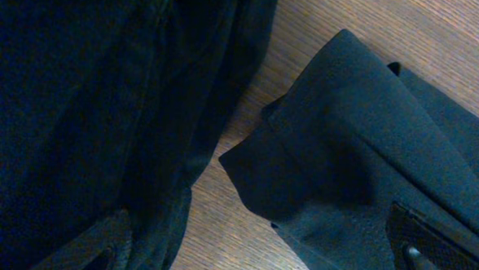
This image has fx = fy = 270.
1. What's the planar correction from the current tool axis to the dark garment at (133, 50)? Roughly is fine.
left: 1 inch, then up: 2 inches
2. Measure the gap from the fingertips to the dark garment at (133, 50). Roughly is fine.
~3 inches
